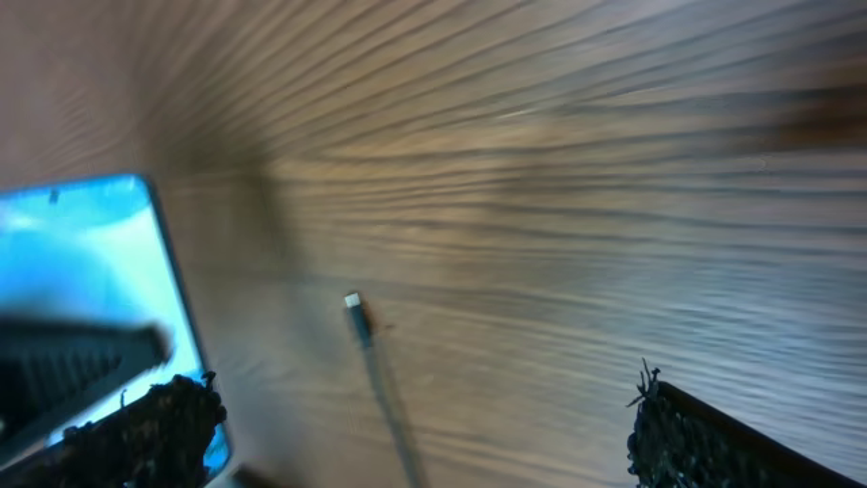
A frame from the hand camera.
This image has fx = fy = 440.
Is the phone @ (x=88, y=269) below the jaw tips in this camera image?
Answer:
no
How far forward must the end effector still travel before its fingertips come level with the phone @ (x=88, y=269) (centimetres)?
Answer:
around 9.7cm
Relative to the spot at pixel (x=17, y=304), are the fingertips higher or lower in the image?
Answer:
lower
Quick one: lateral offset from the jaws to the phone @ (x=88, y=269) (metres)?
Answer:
0.151m left
